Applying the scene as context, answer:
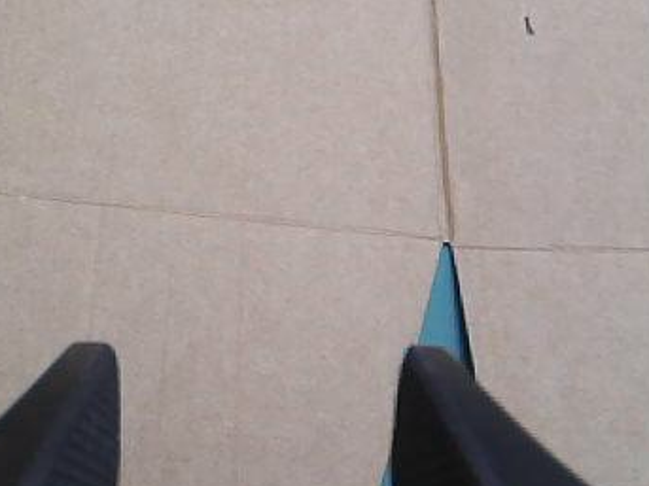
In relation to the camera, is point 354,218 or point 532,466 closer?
point 532,466

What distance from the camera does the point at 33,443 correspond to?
9.1cm

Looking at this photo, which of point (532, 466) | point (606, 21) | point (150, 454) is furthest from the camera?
point (606, 21)

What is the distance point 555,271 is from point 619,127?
0.062 metres

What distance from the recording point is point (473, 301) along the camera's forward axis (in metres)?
0.294

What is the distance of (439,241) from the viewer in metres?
0.302

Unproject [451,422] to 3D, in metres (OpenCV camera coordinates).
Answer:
(0.013, 0.018, 0.100)

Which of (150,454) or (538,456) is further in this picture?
(150,454)

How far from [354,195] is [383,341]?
49mm

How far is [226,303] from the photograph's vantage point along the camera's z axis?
0.279 m

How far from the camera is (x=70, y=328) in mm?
266

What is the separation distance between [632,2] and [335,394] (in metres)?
0.188

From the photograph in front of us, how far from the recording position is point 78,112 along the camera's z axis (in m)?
0.293

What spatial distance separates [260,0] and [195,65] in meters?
0.037

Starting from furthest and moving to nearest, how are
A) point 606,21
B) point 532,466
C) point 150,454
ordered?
1. point 606,21
2. point 150,454
3. point 532,466

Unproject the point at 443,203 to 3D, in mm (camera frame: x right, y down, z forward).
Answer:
(38, -13, 307)

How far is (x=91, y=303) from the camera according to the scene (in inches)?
10.63

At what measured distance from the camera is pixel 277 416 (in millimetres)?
269

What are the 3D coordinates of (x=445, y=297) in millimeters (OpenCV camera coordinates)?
(37, 17, 296)

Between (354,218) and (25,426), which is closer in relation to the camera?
(25,426)

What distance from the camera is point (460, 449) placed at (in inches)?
3.77

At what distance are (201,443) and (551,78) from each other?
0.175 meters
